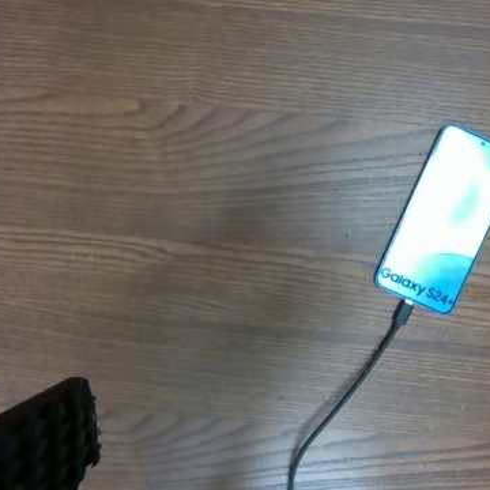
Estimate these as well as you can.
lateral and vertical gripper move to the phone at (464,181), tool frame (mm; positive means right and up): 136, -48
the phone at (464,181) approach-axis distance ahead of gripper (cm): 30.5
